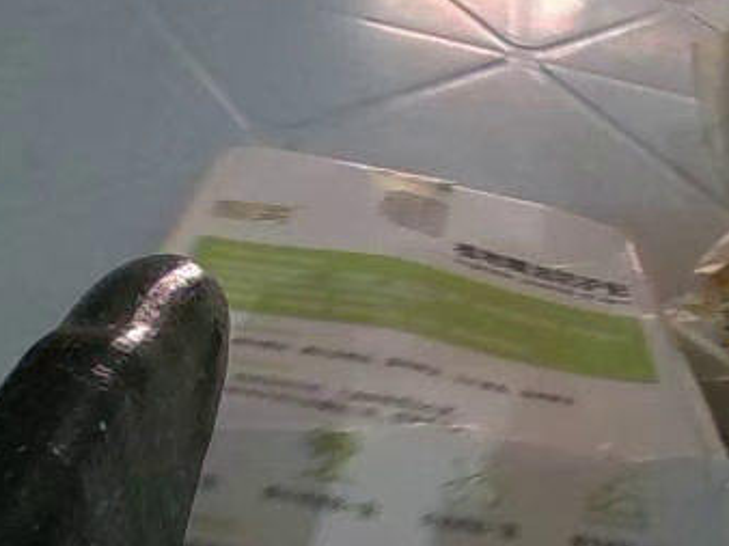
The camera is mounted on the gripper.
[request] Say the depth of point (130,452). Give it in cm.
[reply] about 7.4cm
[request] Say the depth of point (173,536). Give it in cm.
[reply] about 8.6cm
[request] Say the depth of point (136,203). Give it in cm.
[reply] about 19.1cm
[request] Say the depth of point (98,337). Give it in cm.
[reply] about 8.0cm
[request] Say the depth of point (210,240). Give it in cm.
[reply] about 17.1cm
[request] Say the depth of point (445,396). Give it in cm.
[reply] about 13.9cm
